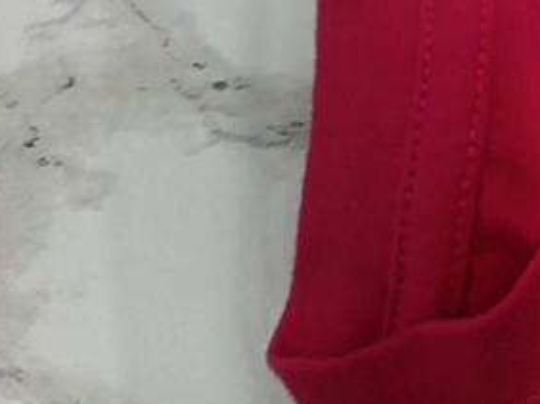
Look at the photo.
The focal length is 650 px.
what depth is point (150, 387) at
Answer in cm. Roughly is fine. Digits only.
12
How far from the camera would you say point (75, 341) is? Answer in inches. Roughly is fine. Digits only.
5
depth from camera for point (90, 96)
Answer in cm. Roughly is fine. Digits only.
12
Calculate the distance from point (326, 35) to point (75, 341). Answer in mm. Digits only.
77
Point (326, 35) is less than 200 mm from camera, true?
Yes.
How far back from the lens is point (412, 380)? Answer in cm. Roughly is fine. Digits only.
9
